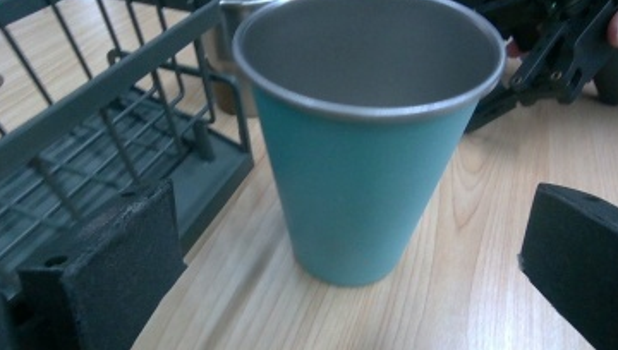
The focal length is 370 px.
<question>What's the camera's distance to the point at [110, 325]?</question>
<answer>6.7 cm</answer>
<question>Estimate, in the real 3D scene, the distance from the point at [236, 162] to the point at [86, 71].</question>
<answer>9.5 cm</answer>
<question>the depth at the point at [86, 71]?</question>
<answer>21.0 cm</answer>
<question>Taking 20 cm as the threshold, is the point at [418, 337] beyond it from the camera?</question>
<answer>no</answer>
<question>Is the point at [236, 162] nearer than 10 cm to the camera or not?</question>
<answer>no</answer>
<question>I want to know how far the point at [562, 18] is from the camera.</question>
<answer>22.1 cm</answer>
